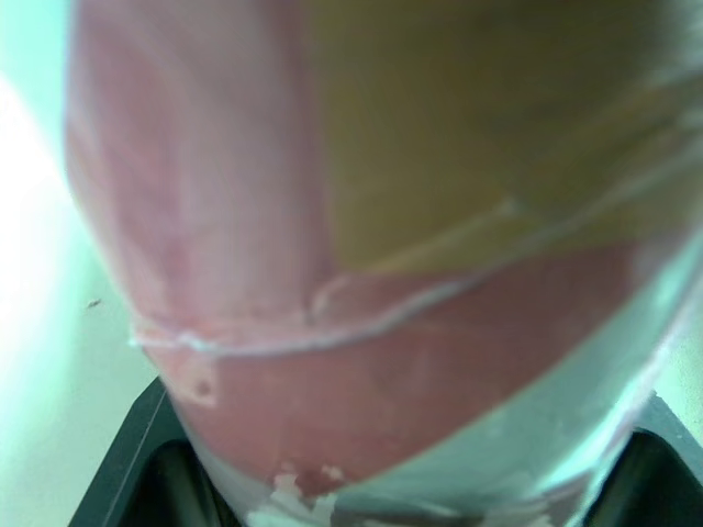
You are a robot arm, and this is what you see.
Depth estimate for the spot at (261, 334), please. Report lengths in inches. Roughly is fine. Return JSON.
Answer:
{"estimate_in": 4}
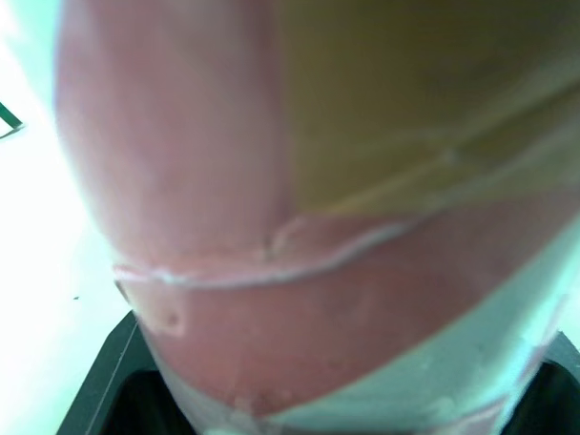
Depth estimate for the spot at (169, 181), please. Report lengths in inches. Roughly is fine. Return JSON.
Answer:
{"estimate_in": 3}
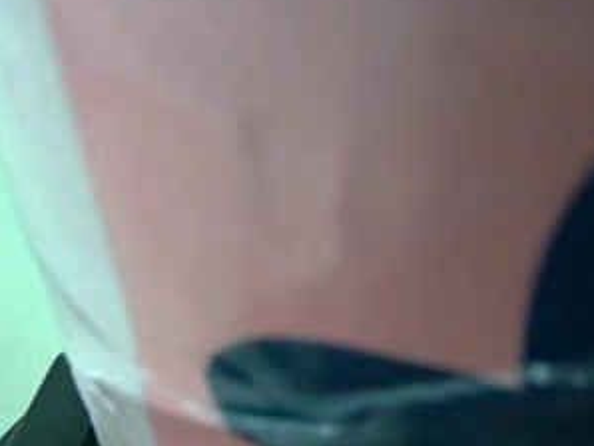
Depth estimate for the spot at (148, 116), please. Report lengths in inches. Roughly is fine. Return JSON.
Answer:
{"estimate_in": 2}
